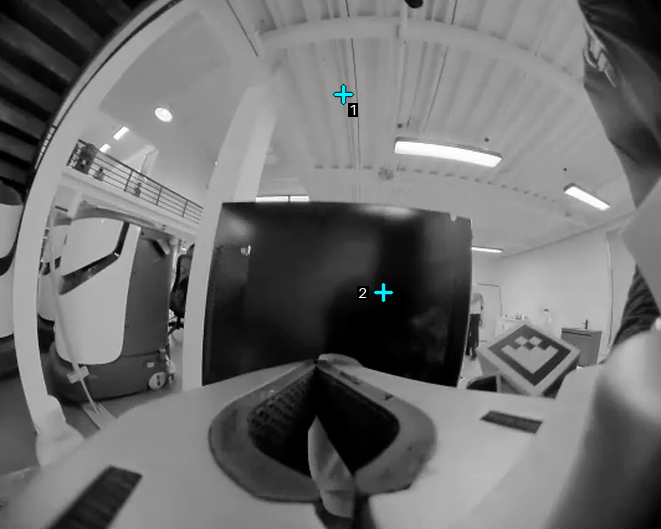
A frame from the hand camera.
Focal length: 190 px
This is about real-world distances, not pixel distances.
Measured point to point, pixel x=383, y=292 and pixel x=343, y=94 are 211.5 centimeters apart.
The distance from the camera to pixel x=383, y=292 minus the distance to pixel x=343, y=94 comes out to -124.5 centimeters.
